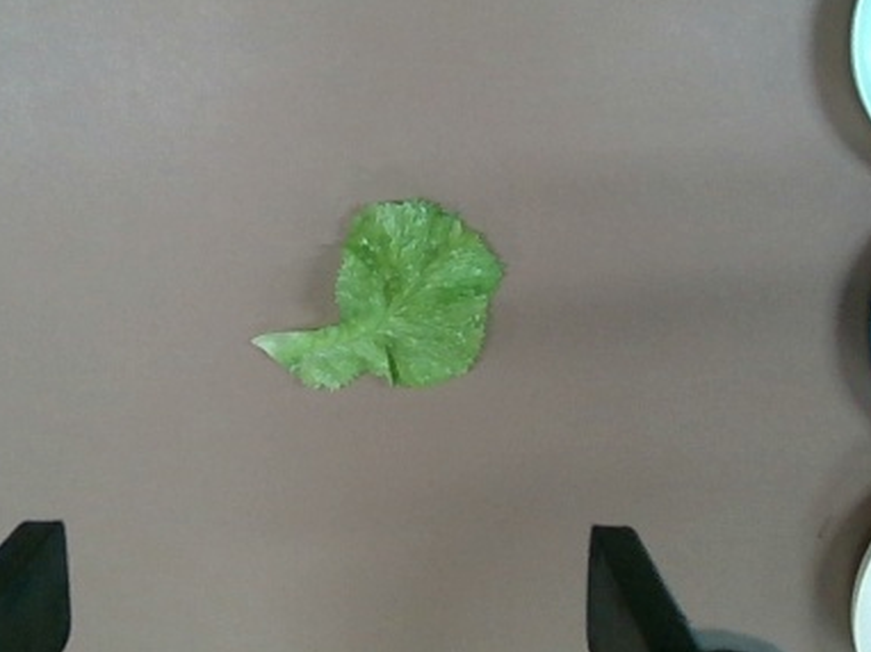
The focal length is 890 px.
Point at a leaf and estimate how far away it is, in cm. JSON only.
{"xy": [411, 295], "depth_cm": 59.7}
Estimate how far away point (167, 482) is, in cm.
62.1
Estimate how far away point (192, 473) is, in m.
0.621
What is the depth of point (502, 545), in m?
0.641
